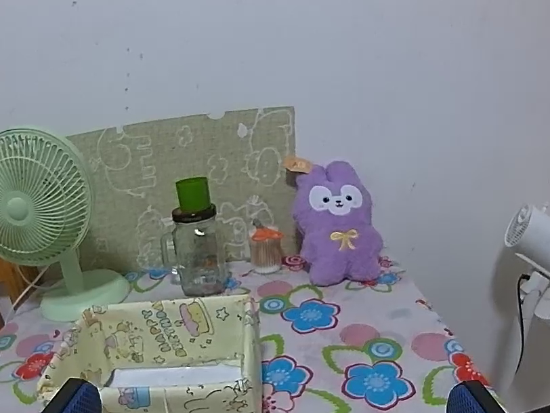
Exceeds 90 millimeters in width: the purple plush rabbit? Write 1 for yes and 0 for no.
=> 1
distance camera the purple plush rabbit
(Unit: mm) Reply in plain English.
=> Around 655 millimeters.
